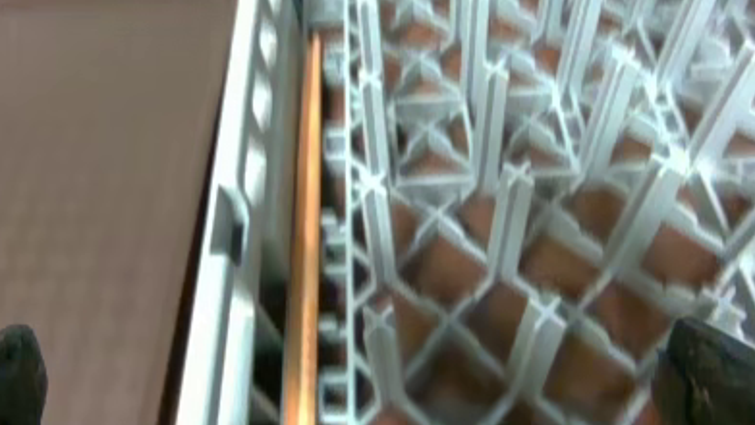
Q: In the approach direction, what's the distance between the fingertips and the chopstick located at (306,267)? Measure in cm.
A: ~17 cm
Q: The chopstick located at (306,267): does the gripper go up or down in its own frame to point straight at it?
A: down
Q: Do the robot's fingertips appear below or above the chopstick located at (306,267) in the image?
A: below
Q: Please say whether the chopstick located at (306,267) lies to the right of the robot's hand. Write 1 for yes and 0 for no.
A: 0
